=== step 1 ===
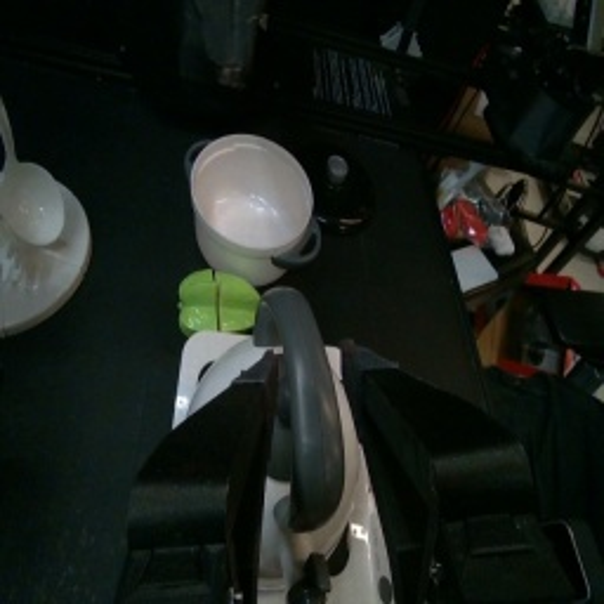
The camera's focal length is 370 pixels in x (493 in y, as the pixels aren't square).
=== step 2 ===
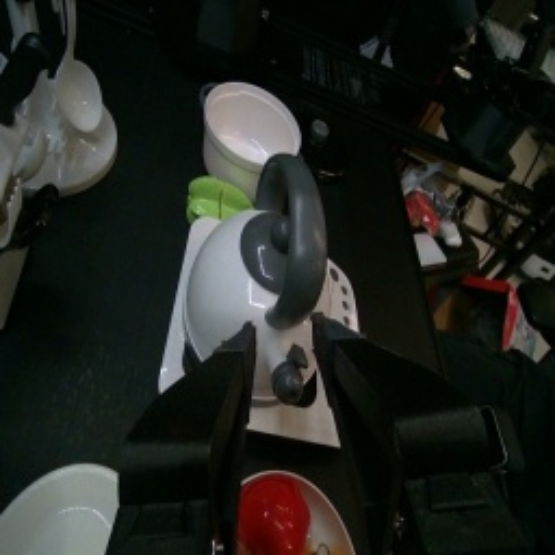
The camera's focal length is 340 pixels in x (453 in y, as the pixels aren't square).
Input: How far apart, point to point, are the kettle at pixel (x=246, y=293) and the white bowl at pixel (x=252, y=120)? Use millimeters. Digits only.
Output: 289
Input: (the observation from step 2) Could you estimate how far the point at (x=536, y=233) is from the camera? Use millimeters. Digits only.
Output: 1532
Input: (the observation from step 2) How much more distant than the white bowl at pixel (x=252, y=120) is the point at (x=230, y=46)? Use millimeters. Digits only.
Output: 71
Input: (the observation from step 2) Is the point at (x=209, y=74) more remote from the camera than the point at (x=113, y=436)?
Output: yes
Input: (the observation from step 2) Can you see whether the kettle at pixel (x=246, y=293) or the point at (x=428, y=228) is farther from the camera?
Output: point at (x=428, y=228)
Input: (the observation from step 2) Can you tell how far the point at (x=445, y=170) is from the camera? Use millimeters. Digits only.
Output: 845
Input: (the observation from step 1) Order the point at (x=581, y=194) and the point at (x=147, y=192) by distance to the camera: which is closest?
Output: point at (x=147, y=192)
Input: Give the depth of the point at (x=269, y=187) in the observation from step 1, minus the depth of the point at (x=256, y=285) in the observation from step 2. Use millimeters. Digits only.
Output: 190
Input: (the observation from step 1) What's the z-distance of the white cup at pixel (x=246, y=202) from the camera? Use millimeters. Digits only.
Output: 428
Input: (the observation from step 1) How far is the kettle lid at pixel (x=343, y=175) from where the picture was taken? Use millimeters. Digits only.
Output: 462
